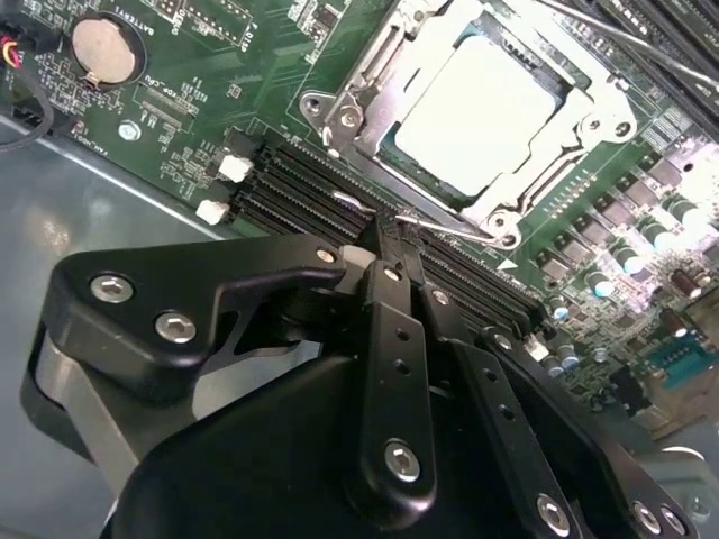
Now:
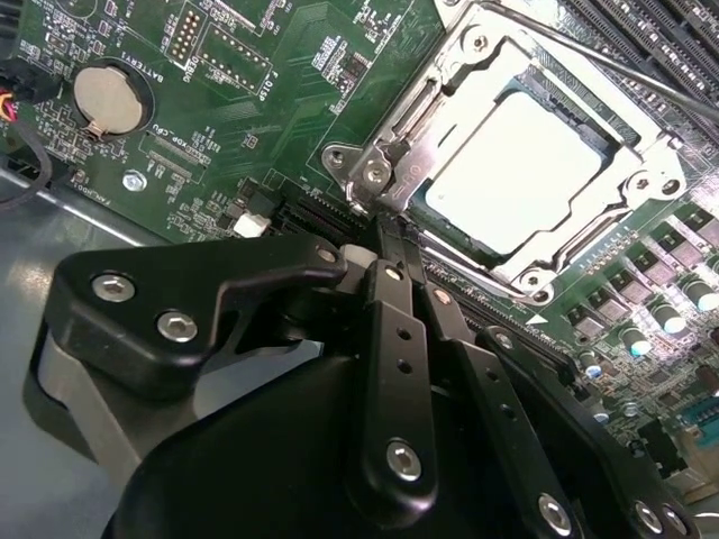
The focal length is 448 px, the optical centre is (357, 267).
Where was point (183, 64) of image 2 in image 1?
[171, 17]
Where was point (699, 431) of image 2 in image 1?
[665, 375]
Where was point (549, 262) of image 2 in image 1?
[515, 205]
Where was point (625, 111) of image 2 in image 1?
[575, 55]
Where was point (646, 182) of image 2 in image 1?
[598, 123]
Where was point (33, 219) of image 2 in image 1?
[35, 164]
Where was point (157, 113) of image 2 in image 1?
[149, 65]
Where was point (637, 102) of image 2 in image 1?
[586, 47]
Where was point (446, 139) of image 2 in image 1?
[411, 83]
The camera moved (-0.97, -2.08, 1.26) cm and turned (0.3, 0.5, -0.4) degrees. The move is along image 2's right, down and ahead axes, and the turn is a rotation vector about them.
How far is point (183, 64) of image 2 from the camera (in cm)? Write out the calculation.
In image 1: (171, 17)
Lens distortion: small
With the camera's turn undone = (171, 17) rotated by (-0.3, -0.5, 0.4) degrees = (169, 18)
Parallax in y = 18 − 64 = -46 px
Pixels from centre = 18 − 267 = -249 px
Depth = (focal length × move down − pixels from centre × move ahead) / parallax = (448 × (-2.08) − (-249) × 1.26) / (-46) = (-931.84 − (-313.74)) / (-46) = -618.1 / (-46) = 13.4 cm
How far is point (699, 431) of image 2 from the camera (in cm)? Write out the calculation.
In image 1: (665, 375)
Lens distortion: small
With the camera's turn undone = (665, 375) rotated by (-0.3, -0.5, 0.4) degrees = (659, 379)
Parallax in y = 379 − 431 = -52 px
Pixels from centre = 379 − 267 = 112 px
Depth = (focal length × move down − pixels from centre × move ahead) / parallax = (448 × (-2.08) − 112 × 1.26) / (-52) = (-931.84 − 141.12) / (-52) = -1072.96 / (-52) = 20.6 cm
